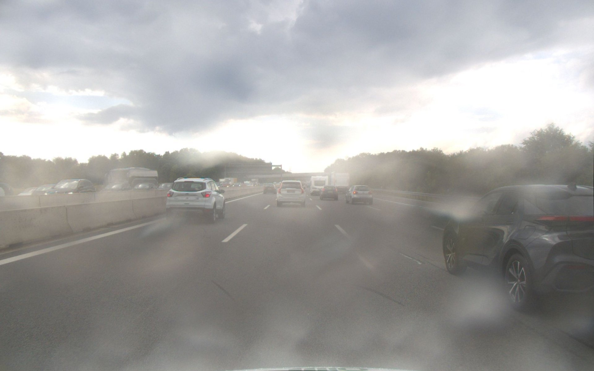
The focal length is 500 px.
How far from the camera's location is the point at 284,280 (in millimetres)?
7881

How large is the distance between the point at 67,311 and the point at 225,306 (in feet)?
6.13

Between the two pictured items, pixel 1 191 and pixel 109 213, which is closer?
pixel 109 213

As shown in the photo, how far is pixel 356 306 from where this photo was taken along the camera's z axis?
6.44 metres

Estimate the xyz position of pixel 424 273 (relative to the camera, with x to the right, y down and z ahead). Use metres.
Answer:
(2.14, 1.51, 8.72)

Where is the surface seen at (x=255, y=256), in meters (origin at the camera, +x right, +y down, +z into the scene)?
(-1.01, 1.52, 10.86)

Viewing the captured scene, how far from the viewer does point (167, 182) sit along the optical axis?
17.2 m

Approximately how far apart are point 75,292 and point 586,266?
20.9 feet

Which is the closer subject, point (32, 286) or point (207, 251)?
point (32, 286)

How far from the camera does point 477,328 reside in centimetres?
546

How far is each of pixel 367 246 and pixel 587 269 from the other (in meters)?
7.64

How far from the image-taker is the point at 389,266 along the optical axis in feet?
31.7

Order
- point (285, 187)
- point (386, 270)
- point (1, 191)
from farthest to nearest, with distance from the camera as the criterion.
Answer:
1. point (285, 187)
2. point (1, 191)
3. point (386, 270)

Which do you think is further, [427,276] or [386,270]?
[386,270]

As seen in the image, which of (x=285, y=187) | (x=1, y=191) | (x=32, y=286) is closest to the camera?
(x=32, y=286)

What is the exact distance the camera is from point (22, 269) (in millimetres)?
8915

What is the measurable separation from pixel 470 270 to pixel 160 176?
11726 millimetres

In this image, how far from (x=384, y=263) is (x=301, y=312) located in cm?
398

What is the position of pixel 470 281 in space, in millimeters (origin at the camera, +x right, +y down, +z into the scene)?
(2704, 1513, 8036)

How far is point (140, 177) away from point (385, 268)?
10212mm

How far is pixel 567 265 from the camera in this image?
5263 mm

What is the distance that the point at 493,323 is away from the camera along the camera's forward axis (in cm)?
563

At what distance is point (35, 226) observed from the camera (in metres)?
12.9
